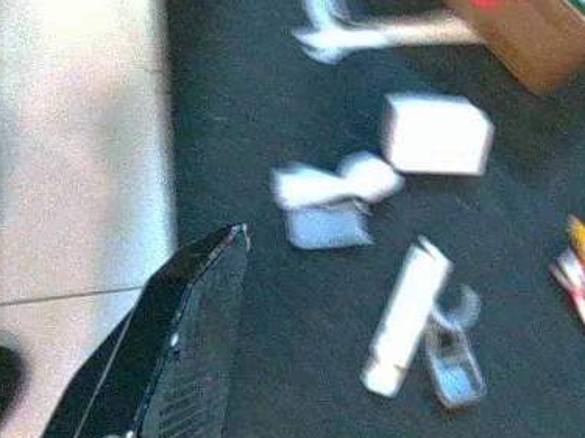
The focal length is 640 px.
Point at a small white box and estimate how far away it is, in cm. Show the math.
Location: (434, 133)
Opposite edges: (434, 173), (439, 96)
Size in pixels = √((439 − 434)² + (173 − 96)²) = 77 px
Physical size ≈ 9.5 cm
Depth = focal length × physical size ÷ size in pixels = 640 × 9.5 ÷ 77 = 79.0 cm
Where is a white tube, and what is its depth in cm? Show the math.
Location: (423, 273)
Opposite edges: (373, 391), (434, 248)
Size in pixels = √((434 − 373)² + (391 − 248)²) = 155 px
Physical size ≈ 17.5 cm
Depth = focal length × physical size ÷ size in pixels = 640 × 17.5 ÷ 155 = 72.3 cm
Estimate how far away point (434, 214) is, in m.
0.773
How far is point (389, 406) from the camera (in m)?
0.720
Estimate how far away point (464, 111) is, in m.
0.747
